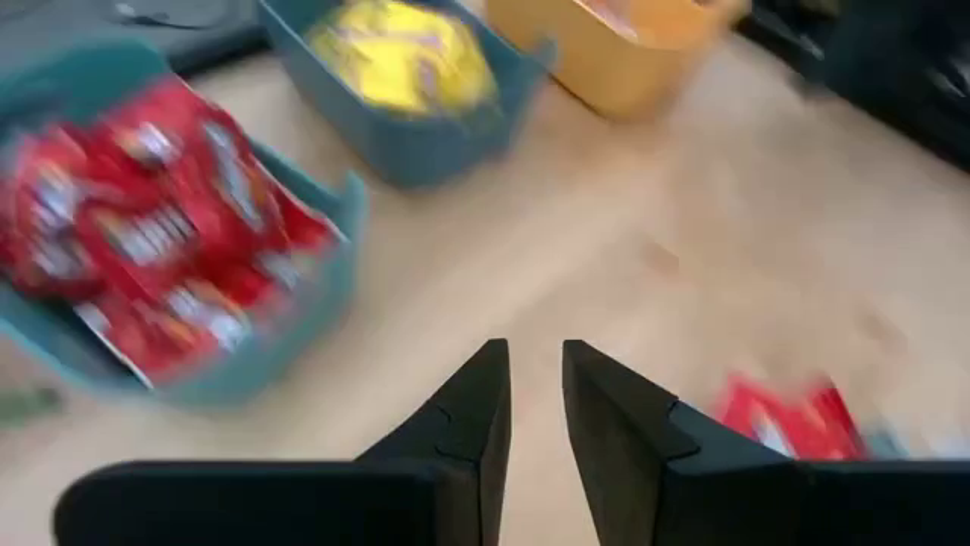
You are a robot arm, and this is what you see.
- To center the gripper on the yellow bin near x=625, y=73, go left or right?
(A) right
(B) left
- A
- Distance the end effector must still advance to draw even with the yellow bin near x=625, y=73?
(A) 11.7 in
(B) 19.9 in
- A
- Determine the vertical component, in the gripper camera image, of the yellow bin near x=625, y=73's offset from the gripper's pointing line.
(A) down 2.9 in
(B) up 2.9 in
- B
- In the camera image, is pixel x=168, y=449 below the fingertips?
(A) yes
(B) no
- A
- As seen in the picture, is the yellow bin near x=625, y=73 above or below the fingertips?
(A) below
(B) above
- B
